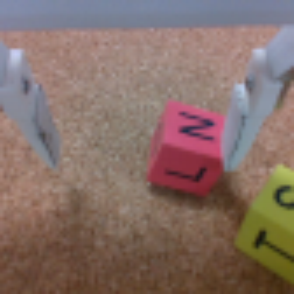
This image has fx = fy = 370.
Seen from the camera, in which direction would pushing the yellow block @ x=264, y=232 sideways first bring it nearer to the pink block @ x=187, y=152: right or left?
Answer:
left
Which side of the yellow block @ x=264, y=232, left or right in the image, would need padding to protect it from a sideways knock against the pink block @ x=187, y=152?
Answer:
left
